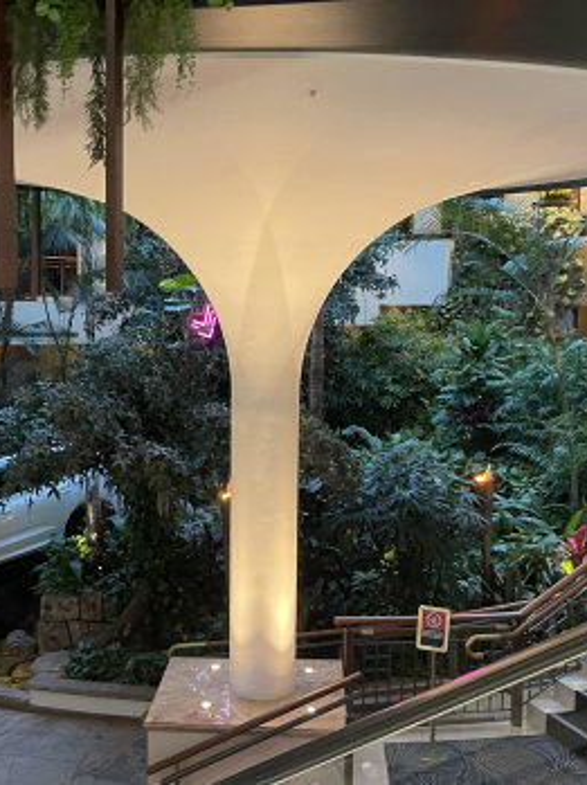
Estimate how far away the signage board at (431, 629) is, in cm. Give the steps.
Opposite edges: (432, 606), (433, 652)
Physical size ≈ 29.5 cm
Size in the image = √((433 - 432)² + (652 - 606)²) = 46 px
Focal length ≈ 1020 px
Distance = focal length × physical size / size in the image = 1020 × 29.5 / 46 = 654.1 cm
